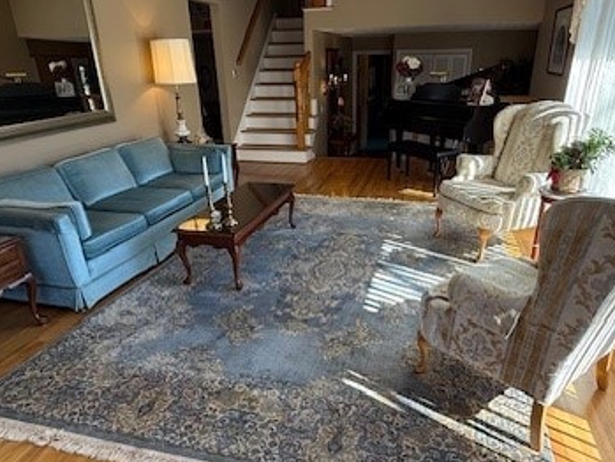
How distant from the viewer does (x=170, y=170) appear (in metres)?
4.31

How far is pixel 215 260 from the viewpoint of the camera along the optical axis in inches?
136

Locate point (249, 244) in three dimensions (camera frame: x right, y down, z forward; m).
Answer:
(-0.47, 0.12, 3.72)

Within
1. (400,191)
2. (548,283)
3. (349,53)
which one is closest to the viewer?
(548,283)

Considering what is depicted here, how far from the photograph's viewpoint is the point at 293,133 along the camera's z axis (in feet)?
21.9

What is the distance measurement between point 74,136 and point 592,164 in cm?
389

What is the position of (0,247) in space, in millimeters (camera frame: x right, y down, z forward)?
(-1603, 98, 2417)

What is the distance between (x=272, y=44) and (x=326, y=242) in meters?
5.11

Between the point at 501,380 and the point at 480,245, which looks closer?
the point at 501,380

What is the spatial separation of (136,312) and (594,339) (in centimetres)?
241

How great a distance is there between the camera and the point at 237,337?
8.08 ft

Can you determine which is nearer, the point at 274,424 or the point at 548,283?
the point at 548,283

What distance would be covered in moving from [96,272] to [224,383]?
1234 mm

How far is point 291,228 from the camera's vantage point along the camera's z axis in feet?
13.1

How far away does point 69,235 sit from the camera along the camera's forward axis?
102 inches

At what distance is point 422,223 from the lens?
402 centimetres

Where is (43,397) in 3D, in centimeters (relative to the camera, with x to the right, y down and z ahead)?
(-121, 77, 207)

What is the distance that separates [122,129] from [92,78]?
517 mm

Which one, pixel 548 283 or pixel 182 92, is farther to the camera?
pixel 182 92

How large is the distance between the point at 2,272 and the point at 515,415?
2.64 meters

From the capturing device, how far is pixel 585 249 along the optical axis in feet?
4.54

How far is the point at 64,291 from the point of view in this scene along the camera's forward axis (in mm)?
2763

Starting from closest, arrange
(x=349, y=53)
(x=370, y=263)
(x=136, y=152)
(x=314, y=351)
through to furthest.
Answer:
(x=314, y=351) → (x=370, y=263) → (x=136, y=152) → (x=349, y=53)
